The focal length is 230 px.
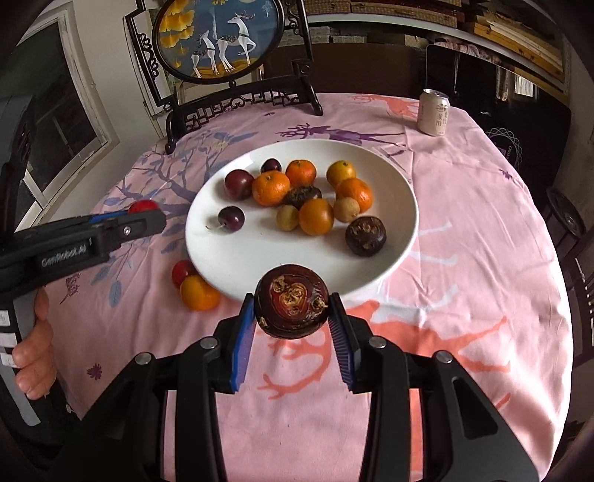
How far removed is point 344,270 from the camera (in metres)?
0.207

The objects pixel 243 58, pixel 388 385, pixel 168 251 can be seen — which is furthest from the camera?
pixel 243 58

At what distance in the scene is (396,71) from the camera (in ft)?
2.543

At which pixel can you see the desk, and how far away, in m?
(464, 260), 0.193 m

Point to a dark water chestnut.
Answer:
(291, 306)

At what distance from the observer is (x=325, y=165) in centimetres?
30.4

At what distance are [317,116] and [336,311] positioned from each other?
0.478 meters

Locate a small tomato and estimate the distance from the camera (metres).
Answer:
(182, 271), 0.210 metres

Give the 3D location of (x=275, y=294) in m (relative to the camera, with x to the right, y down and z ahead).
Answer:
(-0.009, 0.026, 0.111)

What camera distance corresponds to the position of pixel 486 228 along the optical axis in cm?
20.9

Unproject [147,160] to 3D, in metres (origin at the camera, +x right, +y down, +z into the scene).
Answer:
(-0.376, -0.210, 0.469)

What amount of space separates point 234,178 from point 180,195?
132 mm

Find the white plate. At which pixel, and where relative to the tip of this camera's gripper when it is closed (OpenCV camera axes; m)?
(230, 260), offset (-0.067, -0.018, 0.102)

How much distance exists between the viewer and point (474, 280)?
177mm

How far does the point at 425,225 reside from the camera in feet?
0.753

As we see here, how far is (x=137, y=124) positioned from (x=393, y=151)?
4.836 feet

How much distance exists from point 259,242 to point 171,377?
0.618 ft

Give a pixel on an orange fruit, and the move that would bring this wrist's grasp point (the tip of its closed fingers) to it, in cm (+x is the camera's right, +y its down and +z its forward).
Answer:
(198, 293), offset (-8.7, 0.9, 6.0)

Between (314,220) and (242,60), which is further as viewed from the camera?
(242,60)

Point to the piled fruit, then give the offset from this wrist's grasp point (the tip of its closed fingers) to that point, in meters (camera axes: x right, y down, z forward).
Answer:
(315, 217), offset (0.019, -0.060, 0.087)

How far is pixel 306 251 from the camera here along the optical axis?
227 mm

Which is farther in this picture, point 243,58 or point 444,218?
point 243,58

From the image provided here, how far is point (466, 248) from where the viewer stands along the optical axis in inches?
7.89
